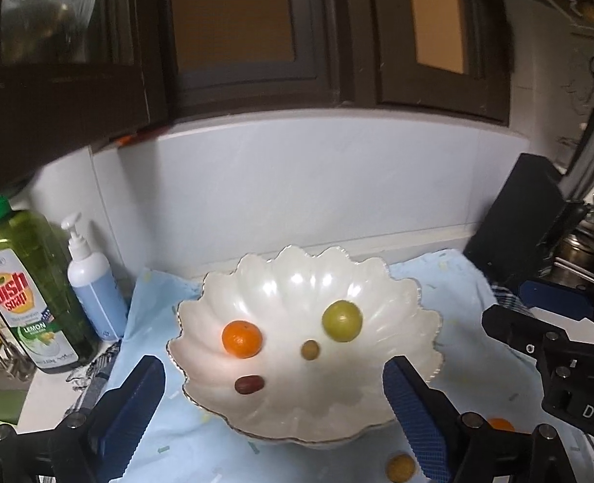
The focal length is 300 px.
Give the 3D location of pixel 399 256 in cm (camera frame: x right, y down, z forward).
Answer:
(16.9, 2.2, 47.5)

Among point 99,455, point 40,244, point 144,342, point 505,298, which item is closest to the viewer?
point 99,455

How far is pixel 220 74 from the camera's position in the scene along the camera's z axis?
42.7 centimetres

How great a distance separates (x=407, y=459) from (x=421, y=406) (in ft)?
0.610

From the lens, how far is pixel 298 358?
320 millimetres

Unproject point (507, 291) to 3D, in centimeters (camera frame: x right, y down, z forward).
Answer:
(34.0, 6.8, 39.0)

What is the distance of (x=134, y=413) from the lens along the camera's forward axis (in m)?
0.074

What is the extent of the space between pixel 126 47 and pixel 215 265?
311mm

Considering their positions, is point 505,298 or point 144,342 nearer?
point 144,342

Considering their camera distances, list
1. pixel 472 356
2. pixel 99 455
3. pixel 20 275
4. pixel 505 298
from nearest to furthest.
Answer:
pixel 99 455, pixel 20 275, pixel 472 356, pixel 505 298

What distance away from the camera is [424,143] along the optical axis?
411 mm

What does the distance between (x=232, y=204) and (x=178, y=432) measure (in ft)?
0.916

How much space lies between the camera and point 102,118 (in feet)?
0.644

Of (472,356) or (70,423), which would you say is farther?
(472,356)

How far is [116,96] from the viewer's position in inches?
8.44

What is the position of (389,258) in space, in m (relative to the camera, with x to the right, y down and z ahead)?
(0.151, 0.025, 0.472)

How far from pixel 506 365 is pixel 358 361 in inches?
7.85

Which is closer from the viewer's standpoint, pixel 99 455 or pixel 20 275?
pixel 99 455

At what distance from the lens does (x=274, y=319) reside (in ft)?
1.233

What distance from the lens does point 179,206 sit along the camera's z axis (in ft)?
1.182

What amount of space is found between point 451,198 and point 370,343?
304 mm

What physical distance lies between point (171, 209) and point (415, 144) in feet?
1.165

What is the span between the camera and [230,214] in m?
0.386
